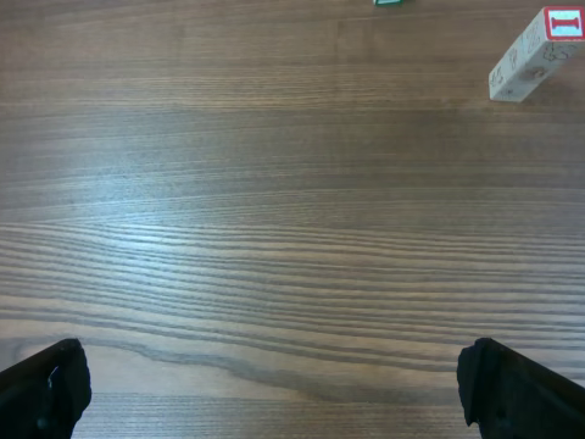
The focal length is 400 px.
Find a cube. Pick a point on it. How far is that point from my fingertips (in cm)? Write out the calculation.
Where the fingertips would meet: at (277, 360), depth ≈ 9.5 cm
Cube: at (553, 37), depth ≈ 29.1 cm
Forward = object depth - fingertip depth = 29.1 - 9.5 = 19.6 cm
Right of the fingertips ≈ 20.4 cm
Down from the fingertips ≈ -17.0 cm
Straight-line distance = √(forward² + right² + down²) = √(19.6² + 20.4² + (-17.0)²) = 33.0 cm
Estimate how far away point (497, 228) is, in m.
0.355
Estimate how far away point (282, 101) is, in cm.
39.6
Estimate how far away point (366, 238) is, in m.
0.361
